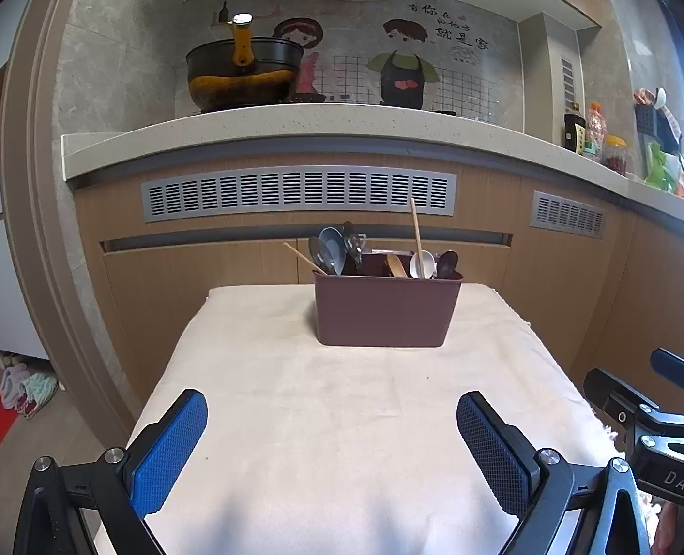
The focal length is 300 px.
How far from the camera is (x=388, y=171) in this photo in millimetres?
483

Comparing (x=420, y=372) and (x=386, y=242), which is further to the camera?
(x=386, y=242)

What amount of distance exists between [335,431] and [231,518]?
12.9cm

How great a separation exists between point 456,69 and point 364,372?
1116 millimetres

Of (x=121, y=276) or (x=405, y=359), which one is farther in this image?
(x=121, y=276)

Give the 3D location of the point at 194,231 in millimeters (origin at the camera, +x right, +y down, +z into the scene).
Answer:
(-272, -90, 501)

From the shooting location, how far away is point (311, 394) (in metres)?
0.299

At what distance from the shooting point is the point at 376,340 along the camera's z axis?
1.231 feet

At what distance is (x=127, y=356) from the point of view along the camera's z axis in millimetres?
591

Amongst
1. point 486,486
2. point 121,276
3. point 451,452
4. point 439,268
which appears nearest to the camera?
point 486,486

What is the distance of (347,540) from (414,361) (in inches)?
9.25

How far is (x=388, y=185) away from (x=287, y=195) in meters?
0.173

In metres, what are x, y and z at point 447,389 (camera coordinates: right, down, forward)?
(0.121, 0.126, 0.308)

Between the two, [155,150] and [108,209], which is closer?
[155,150]

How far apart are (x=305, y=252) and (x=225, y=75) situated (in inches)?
17.67

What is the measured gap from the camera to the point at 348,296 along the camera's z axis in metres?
0.346

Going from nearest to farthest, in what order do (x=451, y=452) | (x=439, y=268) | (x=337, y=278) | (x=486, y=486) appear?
(x=486, y=486), (x=451, y=452), (x=337, y=278), (x=439, y=268)

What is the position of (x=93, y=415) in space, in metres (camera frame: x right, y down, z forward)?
(-0.654, 0.347, 0.513)

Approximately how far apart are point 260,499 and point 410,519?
0.120 metres

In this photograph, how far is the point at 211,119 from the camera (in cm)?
40.1

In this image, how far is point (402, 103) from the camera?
91.5cm

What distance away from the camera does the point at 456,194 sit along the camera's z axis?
0.504 m

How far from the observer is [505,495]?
0.061 metres
